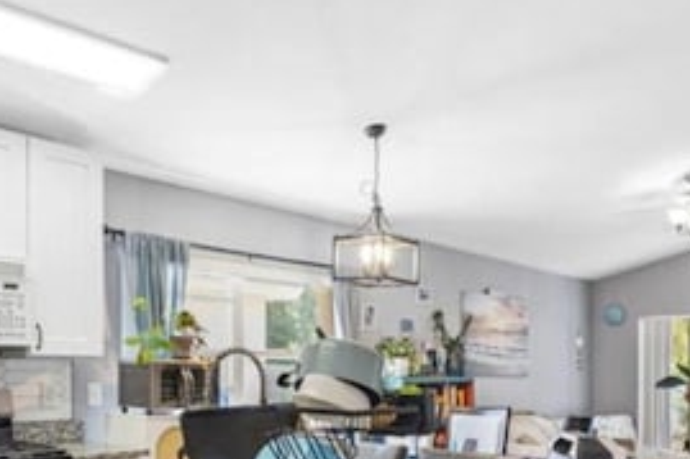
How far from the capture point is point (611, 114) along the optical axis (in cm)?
469

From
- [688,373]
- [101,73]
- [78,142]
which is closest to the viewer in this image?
[101,73]

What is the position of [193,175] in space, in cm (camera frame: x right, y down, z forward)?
(-92, -30, 496)

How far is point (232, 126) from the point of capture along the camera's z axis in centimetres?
423

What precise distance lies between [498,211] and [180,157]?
9.68 feet

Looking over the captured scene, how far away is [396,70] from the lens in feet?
12.3

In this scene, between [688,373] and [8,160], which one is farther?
[688,373]

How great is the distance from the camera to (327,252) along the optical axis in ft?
20.3

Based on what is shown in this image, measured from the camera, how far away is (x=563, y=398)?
29.8ft

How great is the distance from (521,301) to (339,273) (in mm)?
4630

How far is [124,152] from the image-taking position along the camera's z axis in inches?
177

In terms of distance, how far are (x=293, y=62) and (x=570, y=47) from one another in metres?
1.34

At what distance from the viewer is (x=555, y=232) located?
7.39m

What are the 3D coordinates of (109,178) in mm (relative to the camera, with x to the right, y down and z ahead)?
(-1374, -267, 4748)

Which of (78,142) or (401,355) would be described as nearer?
(78,142)

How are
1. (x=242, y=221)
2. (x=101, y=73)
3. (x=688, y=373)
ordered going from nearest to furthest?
(x=101, y=73) < (x=242, y=221) < (x=688, y=373)

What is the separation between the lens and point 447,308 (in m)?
7.53

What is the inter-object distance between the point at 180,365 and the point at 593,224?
181 inches

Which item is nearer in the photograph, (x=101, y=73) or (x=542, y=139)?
(x=101, y=73)

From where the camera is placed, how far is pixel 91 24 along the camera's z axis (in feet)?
10.3

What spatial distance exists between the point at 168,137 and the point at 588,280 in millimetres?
7032

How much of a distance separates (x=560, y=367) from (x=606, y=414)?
3.78 ft

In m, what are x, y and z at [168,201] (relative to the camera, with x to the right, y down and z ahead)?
(-1.10, -0.14, 5.03)
